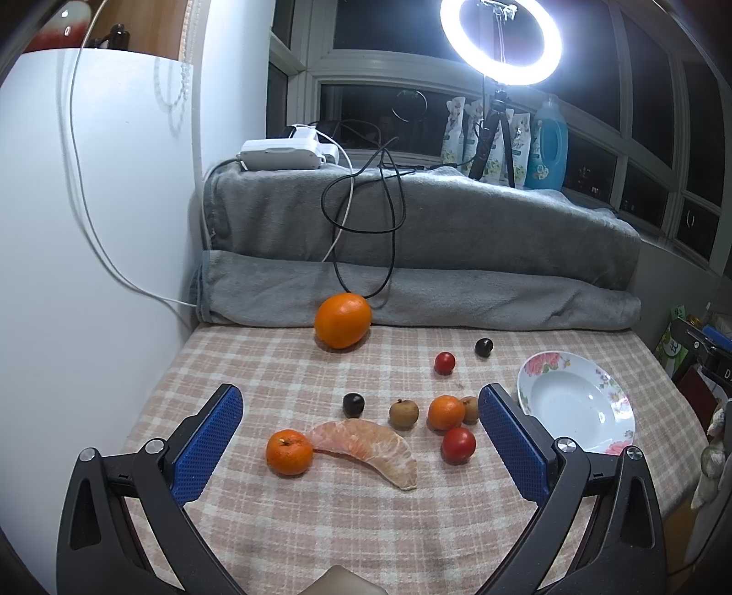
the point at (x=467, y=516) distance from lens: 17.0cm.
the point at (x=554, y=271) distance from lens: 40.3cm.
the point at (x=230, y=284) distance from lens: 37.1cm.
the point at (x=252, y=361) distance from lens: 32.3cm.
the point at (x=244, y=346) distance from lens: 34.4cm.
the point at (x=476, y=465) distance from lens: 21.5cm.
line length the point at (x=244, y=346) to the point at (x=467, y=516): 32.1cm.
the point at (x=244, y=424) distance to camera: 24.6cm.
